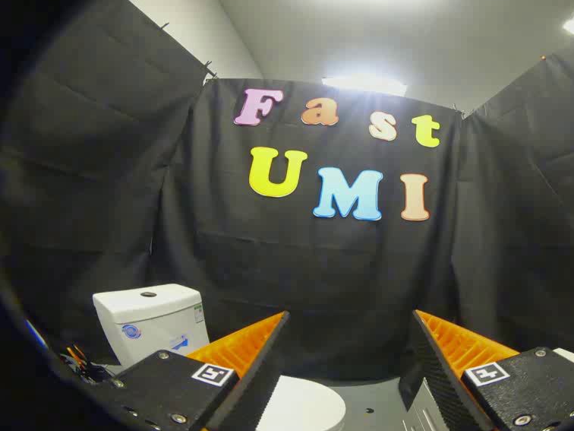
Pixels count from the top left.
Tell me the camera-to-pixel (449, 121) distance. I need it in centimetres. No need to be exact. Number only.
129
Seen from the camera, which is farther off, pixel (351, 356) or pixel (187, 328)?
pixel (351, 356)
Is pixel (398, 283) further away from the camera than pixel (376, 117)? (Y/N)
N
